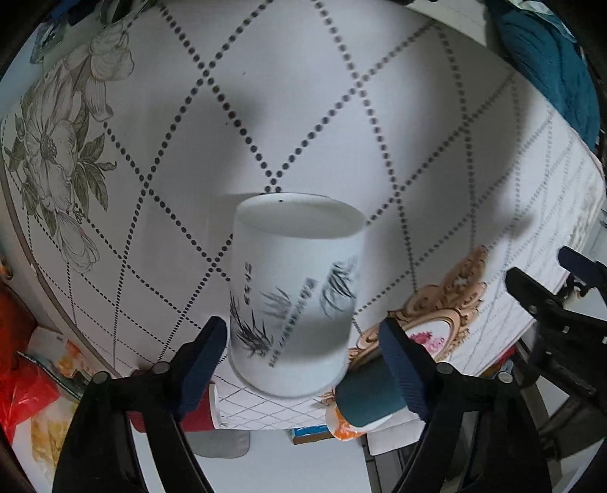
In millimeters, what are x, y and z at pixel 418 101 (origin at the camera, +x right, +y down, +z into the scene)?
(59, -78, 87)

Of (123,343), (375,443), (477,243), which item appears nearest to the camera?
(477,243)

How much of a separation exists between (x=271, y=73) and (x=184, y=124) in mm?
46

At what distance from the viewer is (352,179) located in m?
0.116

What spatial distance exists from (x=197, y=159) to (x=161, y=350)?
21.8 cm

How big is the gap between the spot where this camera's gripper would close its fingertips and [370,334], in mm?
129

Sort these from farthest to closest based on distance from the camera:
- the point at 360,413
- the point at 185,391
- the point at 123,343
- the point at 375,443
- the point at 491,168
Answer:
the point at 375,443 > the point at 360,413 > the point at 123,343 > the point at 491,168 > the point at 185,391

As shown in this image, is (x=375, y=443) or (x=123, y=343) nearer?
(x=123, y=343)

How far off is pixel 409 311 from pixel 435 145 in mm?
161

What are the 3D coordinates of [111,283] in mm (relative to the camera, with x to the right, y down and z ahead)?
(-154, 22, 141)

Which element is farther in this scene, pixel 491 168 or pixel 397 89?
pixel 491 168

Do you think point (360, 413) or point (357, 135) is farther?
point (360, 413)

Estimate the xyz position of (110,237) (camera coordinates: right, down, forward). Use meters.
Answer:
(-0.127, -0.013, 0.116)

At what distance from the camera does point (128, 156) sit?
0.088 meters

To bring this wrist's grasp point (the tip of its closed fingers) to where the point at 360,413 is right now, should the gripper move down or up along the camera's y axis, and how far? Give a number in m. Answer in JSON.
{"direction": "down", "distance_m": 0.164}

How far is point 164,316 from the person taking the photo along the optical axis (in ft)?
0.568

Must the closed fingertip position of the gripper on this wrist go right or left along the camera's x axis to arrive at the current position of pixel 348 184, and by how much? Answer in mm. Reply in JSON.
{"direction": "right", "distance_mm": 24}

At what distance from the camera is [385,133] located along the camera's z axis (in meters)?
0.100

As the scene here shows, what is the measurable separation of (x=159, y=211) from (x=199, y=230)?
0.027m

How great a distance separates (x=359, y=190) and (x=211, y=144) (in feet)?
0.263

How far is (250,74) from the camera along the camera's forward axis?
76 millimetres

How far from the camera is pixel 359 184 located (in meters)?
0.118

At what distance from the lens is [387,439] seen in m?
0.905

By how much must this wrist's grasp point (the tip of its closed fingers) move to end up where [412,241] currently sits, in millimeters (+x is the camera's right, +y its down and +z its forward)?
(77, -47, 21)

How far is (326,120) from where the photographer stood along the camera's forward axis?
0.094m

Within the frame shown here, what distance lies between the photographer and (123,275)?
0.454ft

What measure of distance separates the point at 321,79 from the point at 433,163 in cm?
7.8
